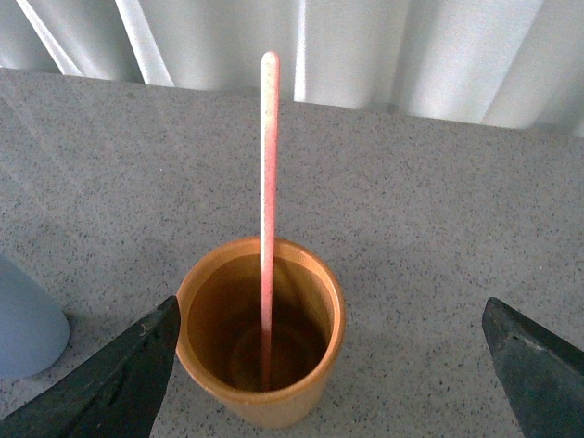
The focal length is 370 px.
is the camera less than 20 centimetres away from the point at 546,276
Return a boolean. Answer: false
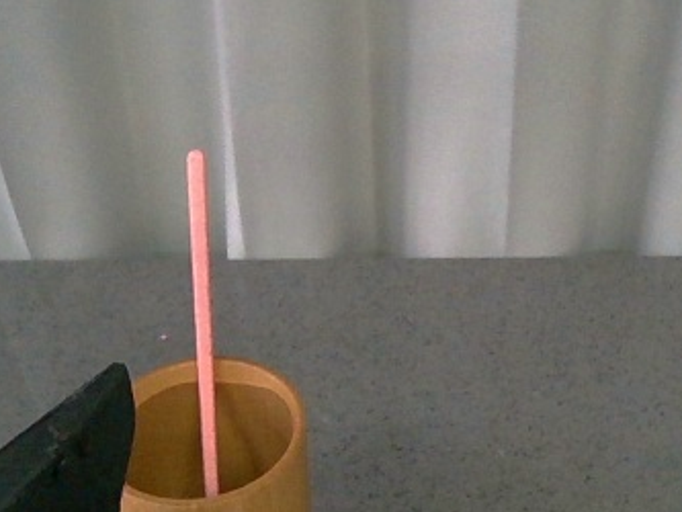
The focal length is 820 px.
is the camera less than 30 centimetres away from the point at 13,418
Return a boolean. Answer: false
